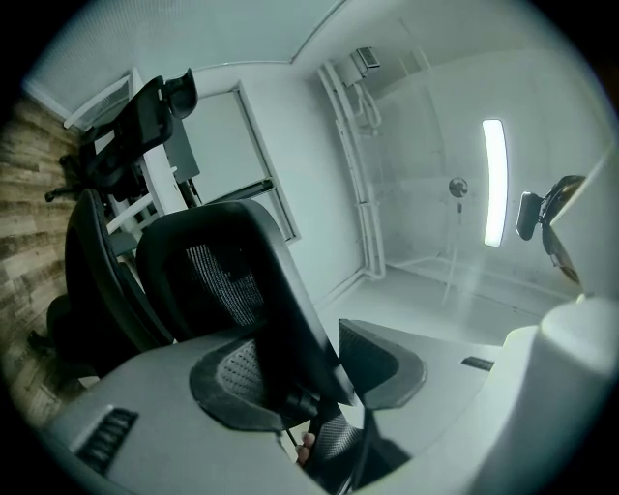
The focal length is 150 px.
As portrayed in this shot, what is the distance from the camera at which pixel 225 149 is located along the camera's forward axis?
1.30m

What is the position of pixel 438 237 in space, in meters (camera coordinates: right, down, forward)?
(2.054, -0.193, 1.865)

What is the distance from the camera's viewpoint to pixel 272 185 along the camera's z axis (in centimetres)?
171.6

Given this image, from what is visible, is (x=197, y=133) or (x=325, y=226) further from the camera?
(x=325, y=226)

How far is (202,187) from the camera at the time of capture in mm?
1277

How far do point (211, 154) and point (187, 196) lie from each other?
0.53m

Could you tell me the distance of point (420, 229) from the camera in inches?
82.36

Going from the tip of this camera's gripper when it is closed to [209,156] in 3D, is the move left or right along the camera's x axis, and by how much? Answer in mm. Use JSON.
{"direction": "left", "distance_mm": 1070}

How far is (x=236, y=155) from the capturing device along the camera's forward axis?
1379 millimetres

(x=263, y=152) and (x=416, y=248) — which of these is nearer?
(x=263, y=152)

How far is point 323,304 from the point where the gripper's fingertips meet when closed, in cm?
228.5

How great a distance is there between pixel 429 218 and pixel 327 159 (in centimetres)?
180.5

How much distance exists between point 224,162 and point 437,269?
3.38 meters

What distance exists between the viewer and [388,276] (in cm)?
259.1

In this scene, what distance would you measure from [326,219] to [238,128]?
1.61m

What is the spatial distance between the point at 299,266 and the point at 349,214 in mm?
1137

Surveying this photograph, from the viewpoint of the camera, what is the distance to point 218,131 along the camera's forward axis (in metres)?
1.20

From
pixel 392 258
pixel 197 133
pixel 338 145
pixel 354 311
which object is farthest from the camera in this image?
pixel 392 258

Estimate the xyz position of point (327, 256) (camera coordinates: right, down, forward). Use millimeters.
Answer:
(275, 106, 2134)

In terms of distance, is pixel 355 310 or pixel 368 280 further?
pixel 368 280

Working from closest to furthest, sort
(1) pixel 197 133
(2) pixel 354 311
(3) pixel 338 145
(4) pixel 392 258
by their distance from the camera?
1. (1) pixel 197 133
2. (3) pixel 338 145
3. (2) pixel 354 311
4. (4) pixel 392 258

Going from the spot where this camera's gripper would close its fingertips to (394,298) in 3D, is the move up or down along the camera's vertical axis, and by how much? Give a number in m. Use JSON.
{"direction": "down", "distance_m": 0.748}

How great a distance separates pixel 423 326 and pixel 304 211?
2252 millimetres

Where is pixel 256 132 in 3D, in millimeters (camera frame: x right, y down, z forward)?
(-601, -1356, 1381)

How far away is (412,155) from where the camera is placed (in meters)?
1.61

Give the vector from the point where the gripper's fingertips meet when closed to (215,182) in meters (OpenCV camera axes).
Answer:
(-1.010, -0.777, 1.224)

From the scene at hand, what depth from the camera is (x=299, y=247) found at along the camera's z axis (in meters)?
1.85
